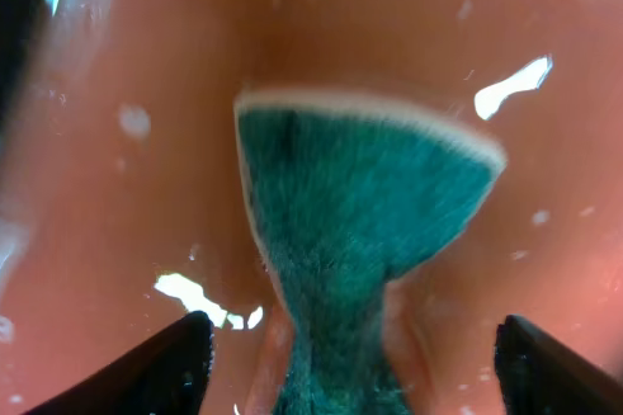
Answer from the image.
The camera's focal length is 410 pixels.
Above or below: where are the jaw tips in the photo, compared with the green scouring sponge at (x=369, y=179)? Below.
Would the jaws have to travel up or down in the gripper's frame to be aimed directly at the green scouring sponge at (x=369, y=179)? Up.
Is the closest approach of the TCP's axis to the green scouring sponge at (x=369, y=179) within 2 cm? No.
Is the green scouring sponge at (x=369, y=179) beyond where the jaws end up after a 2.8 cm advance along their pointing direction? No.
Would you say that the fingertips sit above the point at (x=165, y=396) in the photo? Yes.
